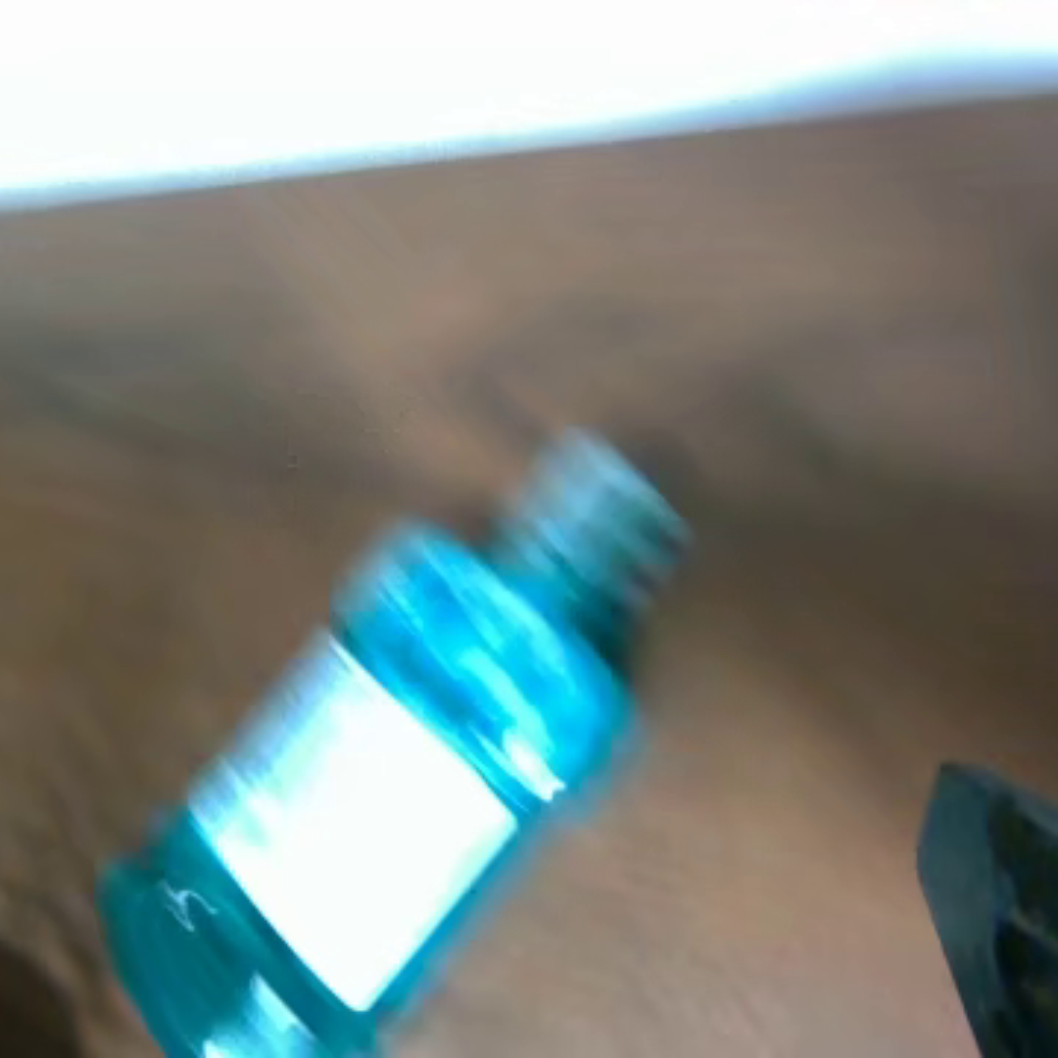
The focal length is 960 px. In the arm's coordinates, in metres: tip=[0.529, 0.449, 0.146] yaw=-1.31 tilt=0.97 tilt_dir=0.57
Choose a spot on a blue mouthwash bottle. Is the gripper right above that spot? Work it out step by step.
Blue mouthwash bottle: pixel (439, 724)
Going straight down, the gripper lands at: (684, 954)
Error right in the image ≈ -0.043 m
Error up in the image ≈ 0.048 m
Image right, in the arm's axes = (cos(yaw), sin(yaw)) = (cos(-1.31), sin(-1.31)) = (0.258, -0.966)
Image up, in the arm's axes = (-sin(yaw), cos(yaw)) = (0.966, 0.258)
Move = error right × image right + error up × image up = -0.043 × (0.258, -0.966) + 0.048 × (0.966, 0.258) = (0.035, 0.054) m
Target = tip + move = (0.529, 0.449) + (0.035, 0.054) = (0.564, 0.503) m
Distance to move = √(0.035² + 0.054²) = 0.064 m
Lined up (within 0.02 m)? 0.064 ≥ 0.02, so no
